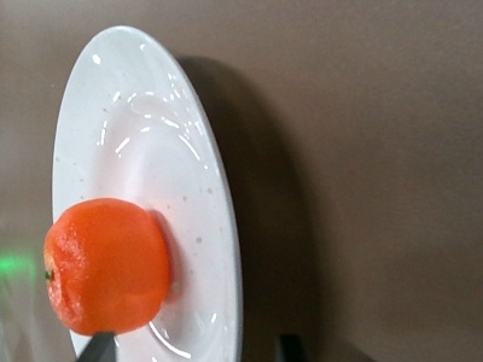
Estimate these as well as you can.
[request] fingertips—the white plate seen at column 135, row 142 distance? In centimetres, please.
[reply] 15.1 cm away.
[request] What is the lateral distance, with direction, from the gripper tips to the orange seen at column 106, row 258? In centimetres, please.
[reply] About 4.8 cm left.
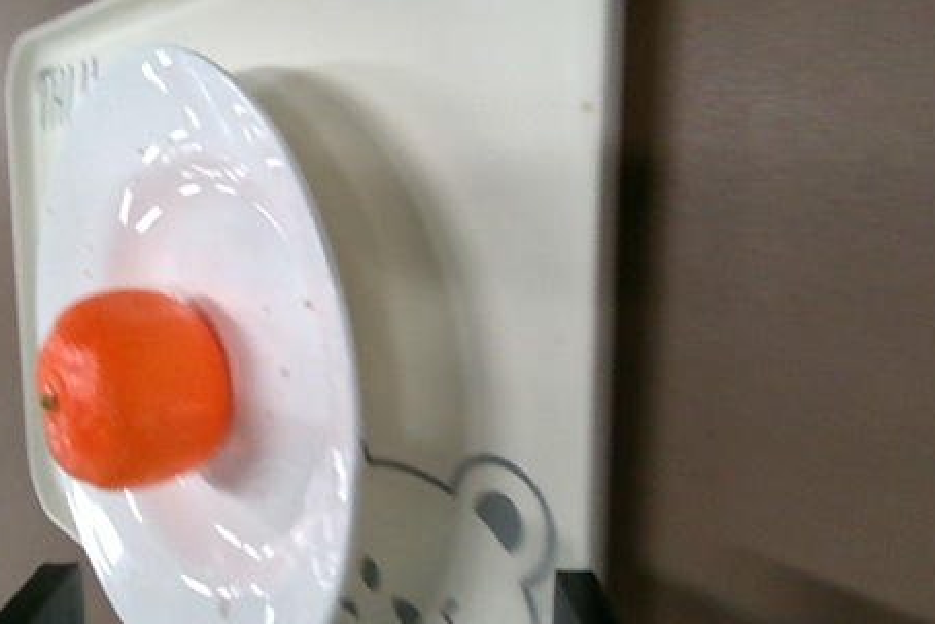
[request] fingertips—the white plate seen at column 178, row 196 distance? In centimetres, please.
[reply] 17.5 cm away.
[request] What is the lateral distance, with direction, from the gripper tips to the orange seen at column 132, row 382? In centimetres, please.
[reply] About 7.1 cm left.
